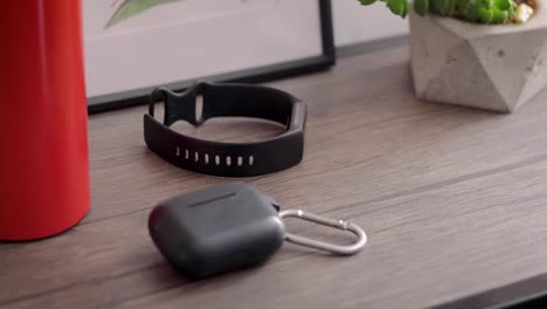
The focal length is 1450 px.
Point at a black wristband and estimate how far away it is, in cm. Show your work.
Position in the image: (227, 108)
Endpoints: (144, 126), (303, 132)
Apparent size = √((303 - 144)² + (132 - 126)²) = 159 px
Physical size ≈ 6.8 cm
Distance = focal length · physical size / apparent size = 1450 · 6.8 / 159 = 62.0 cm
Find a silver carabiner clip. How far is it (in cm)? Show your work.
Position in the image: (330, 224)
Endpoints: (279, 217), (365, 244)
Apparent size = √((365 - 279)² + (244 - 217)²) = 90 px
Physical size ≈ 3.4 cm
Distance = focal length · physical size / apparent size = 1450 · 3.4 / 90 = 54.8 cm
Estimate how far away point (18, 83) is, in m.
0.523
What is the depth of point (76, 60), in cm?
53.7
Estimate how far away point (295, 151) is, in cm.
61.5
